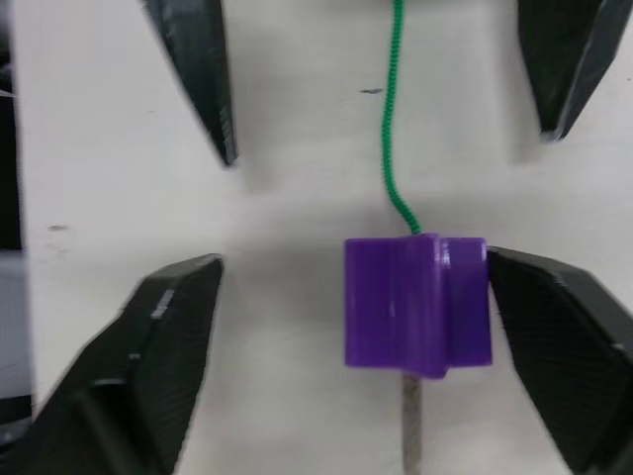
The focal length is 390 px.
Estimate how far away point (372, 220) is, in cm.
10.9
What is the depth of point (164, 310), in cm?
6.6
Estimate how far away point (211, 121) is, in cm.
9.0
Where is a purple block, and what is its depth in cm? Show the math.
Position in the image: (416, 289)
Edges: (345, 306), (488, 306)
Span in pixels = 488 − 345 = 143 px
True span ≈ 3.2 cm
Distance = focal length × true span ÷ span in pixels = 390 × 3.2 ÷ 143 = 8.7 cm
